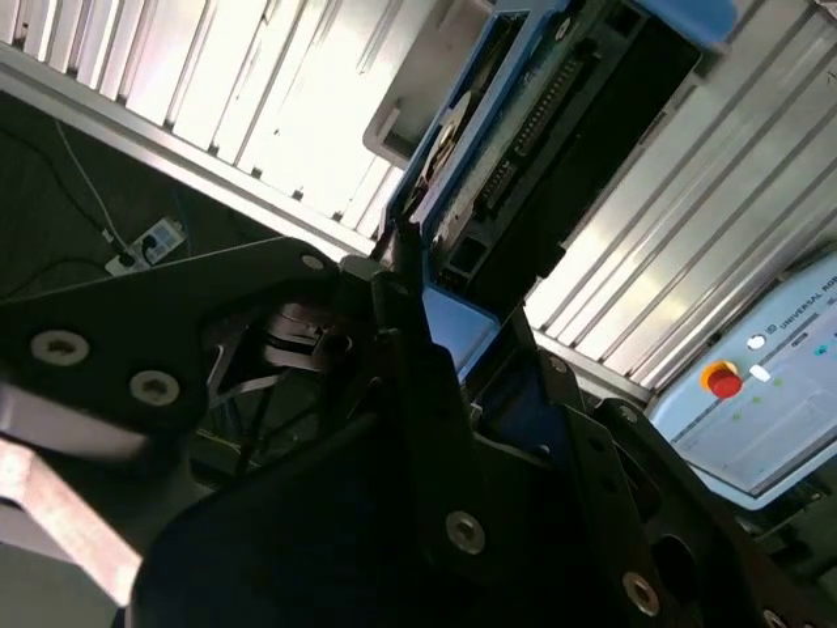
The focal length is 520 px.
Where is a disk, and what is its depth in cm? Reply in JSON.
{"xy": [549, 144], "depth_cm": 10.5}
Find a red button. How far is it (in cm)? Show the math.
Location: (723, 380)
Endpoints: (707, 365), (736, 394)
Apparent size = sqrt((736 - 707)**2 + (394 - 365)**2) = 41 px
Actual size ~ 3.9 cm
Distance from the camera = focal length * actual size / apparent size = 520 * 3.9 / 41 = 49.5 cm
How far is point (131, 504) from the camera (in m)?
0.06
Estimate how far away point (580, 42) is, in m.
0.10
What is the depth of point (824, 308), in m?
0.49
